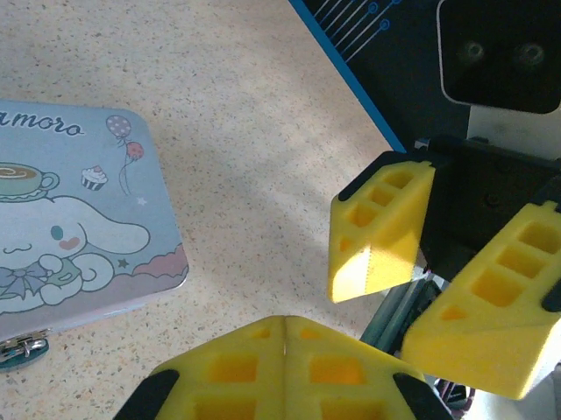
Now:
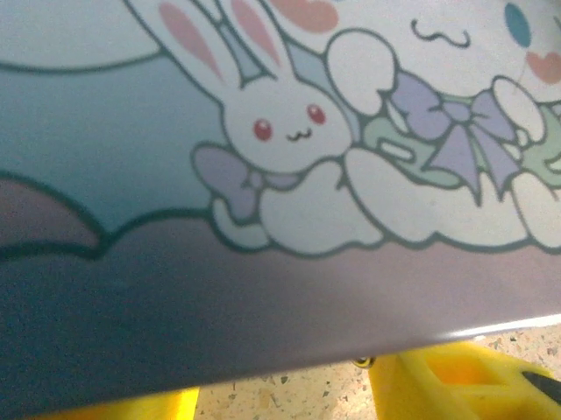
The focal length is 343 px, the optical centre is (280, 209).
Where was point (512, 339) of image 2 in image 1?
[175, 327]
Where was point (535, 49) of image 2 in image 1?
[64, 238]
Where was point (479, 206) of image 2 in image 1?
[23, 299]
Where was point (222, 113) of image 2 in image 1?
out of view
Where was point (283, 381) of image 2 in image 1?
[23, 381]
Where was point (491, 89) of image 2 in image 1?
[38, 261]
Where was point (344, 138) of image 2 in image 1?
out of view
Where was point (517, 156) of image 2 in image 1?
[45, 280]
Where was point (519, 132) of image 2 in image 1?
[48, 271]
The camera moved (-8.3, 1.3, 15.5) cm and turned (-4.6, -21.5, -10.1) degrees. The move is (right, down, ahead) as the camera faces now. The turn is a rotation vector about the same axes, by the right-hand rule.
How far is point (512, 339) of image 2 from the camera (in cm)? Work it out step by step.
In image 1: (175, 327)
Lens distortion: small
Corrected for the turn = (175, 327) rotated by (4.6, 21.5, 10.1) degrees = (292, 284)
Shift in x = 292 − 512 = -220 px
Pixels from centre = 292 − 280 = 12 px
Depth = (focal length × move right − pixels from centre × move ahead) / shift = (343 × (-8.3) − 12 × 15.5) / (-220) = (-2846.9 − 186) / (-220) = -3032.9 / (-220) = 13.8 cm
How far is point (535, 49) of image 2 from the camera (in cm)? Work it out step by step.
In image 1: (64, 238)
Lens distortion: small
Corrected for the turn = (64, 238) rotated by (4.6, 21.5, 10.1) degrees = (216, 186)
Shift in x = 216 − 535 = -319 px
Pixels from centre = 216 − 280 = -64 px
Depth = (focal length × move right − pixels from centre × move ahead) / shift = (343 × (-8.3) − (-64) × 15.5) / (-319) = (-2846.9 − (-992)) / (-319) = -1854.9 / (-319) = 5.8 cm
